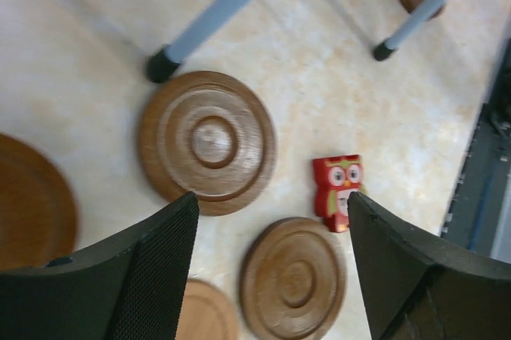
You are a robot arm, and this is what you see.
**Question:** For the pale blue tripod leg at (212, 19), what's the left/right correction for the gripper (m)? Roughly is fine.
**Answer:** Something like 0.04m to the left.

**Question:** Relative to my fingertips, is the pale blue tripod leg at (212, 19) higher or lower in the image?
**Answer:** The pale blue tripod leg at (212, 19) is higher in the image.

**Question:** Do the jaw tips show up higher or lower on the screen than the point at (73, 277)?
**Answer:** In the picture, the jaw tips appear higher than the point at (73, 277).

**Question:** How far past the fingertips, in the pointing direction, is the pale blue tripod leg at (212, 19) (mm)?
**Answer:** Estimated 102mm.

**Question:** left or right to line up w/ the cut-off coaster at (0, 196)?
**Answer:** Left, judging by the image.

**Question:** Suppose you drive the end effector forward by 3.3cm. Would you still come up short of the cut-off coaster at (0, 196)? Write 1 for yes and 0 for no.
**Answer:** 0

